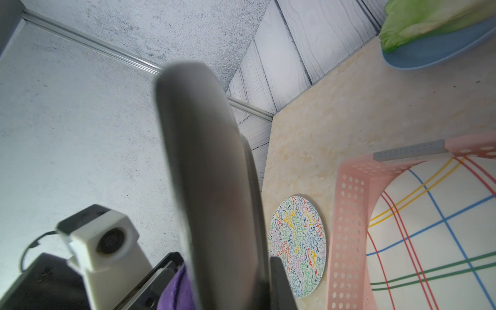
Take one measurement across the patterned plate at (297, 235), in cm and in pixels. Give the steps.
Physical size ≈ 23.3 cm
Edges: (278, 208), (320, 278)
Apparent size = √((320 − 278)² + (278 − 208)²) = 82 px
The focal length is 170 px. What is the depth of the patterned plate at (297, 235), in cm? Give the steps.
Depth = focal length × physical size ÷ apparent size = 170 × 23.3 ÷ 82 = 48.3 cm
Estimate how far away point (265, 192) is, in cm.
72.4
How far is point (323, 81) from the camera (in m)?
0.548
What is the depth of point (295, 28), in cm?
46.4
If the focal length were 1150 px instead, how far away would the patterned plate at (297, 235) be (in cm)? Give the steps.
Depth = focal length × physical size ÷ apparent size = 1150 × 23.3 ÷ 82 = 326.8 cm
